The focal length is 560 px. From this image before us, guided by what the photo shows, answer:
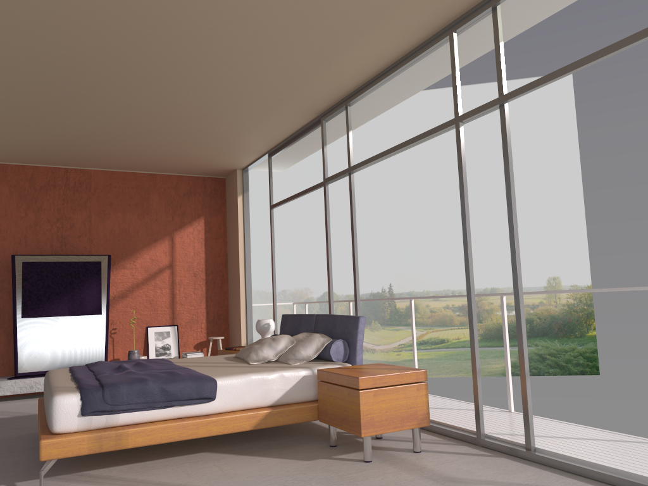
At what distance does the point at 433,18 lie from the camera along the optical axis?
166 inches

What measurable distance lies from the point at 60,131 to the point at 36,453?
3.70 m

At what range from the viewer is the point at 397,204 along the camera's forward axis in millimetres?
25071

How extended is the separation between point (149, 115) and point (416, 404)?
4170mm

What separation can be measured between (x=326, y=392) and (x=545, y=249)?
21.5m

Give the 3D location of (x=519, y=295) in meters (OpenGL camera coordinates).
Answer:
(1.30, -0.35, -3.73)

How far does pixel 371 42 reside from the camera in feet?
15.0

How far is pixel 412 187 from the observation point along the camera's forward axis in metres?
25.0

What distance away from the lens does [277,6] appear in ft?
13.0

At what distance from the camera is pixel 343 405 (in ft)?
12.8

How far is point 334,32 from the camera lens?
14.4 ft

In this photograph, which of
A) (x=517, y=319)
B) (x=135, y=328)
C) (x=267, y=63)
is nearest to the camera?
(x=517, y=319)

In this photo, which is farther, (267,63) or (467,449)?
(267,63)

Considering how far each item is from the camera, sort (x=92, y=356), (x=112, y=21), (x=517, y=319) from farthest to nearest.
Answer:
1. (x=92, y=356)
2. (x=112, y=21)
3. (x=517, y=319)

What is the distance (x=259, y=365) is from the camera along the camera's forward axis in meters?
4.67

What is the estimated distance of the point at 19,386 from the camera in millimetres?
6982

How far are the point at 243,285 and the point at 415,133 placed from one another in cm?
1843

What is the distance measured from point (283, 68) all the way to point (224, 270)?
4.58 metres

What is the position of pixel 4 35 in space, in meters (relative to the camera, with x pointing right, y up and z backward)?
(-2.40, 1.56, -4.21)

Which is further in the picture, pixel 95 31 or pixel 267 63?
pixel 267 63

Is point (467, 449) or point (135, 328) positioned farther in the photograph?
point (135, 328)

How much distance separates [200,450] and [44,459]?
3.76 feet

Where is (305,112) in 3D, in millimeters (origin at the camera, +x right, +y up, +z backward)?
(-206, 1437, -6203)
